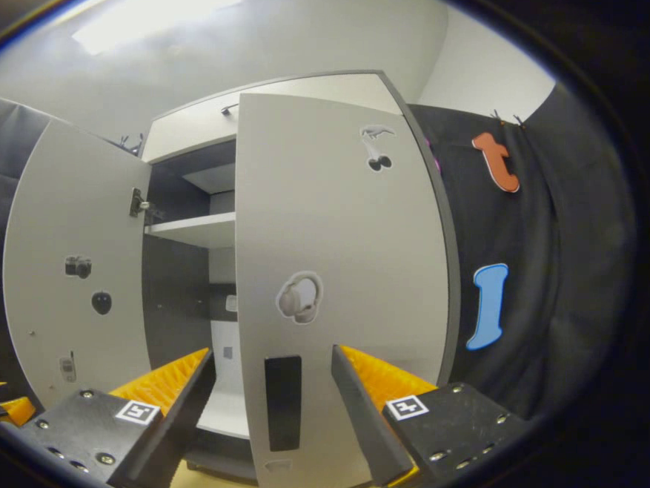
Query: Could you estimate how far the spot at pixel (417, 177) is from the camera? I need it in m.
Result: 0.292 m
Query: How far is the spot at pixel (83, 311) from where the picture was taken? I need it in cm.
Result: 17.9 cm
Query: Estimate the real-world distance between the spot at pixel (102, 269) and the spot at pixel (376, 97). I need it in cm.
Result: 55.2 cm
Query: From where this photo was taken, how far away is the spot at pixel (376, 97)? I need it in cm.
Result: 34.5 cm
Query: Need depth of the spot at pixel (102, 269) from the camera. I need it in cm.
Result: 23.0 cm
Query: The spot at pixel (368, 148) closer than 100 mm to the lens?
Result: no
